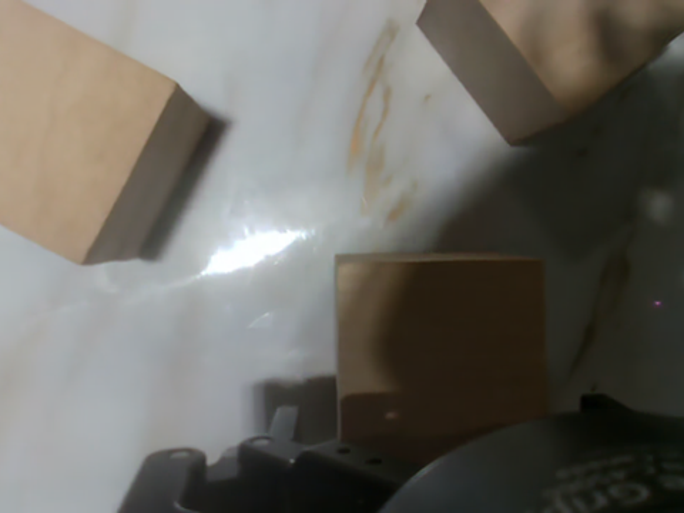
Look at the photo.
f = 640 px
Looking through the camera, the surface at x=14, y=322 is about 24.3 cm away.
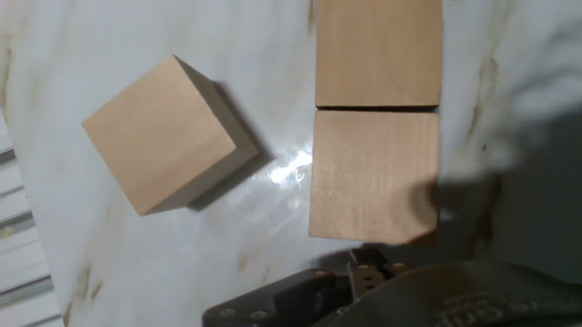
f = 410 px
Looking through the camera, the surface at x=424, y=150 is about 19.1 cm away.
